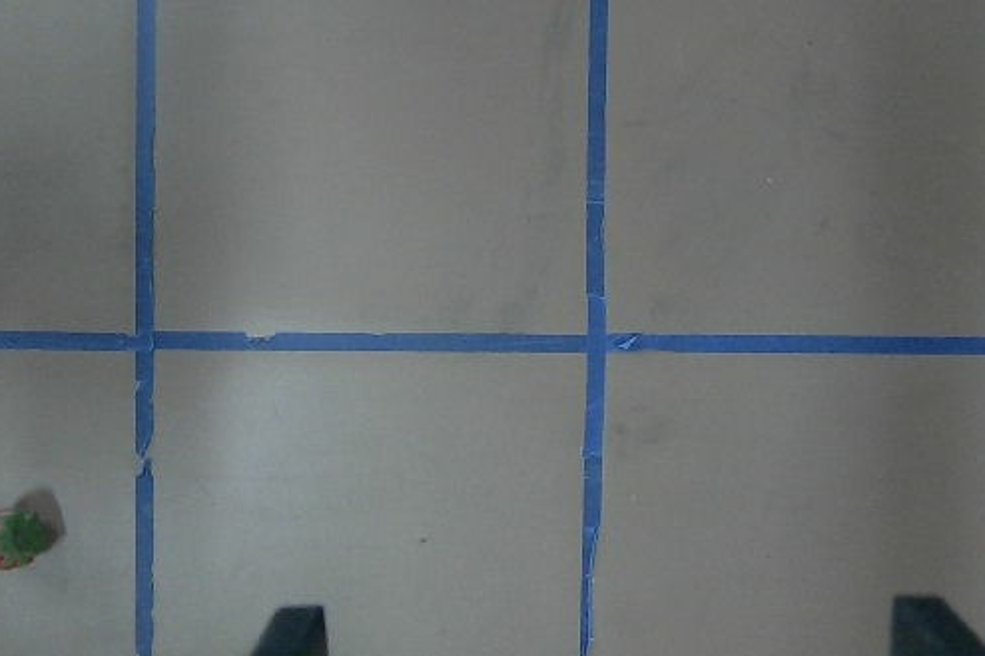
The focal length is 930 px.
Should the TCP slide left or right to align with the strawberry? left
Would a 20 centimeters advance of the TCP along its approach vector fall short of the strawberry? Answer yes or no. yes
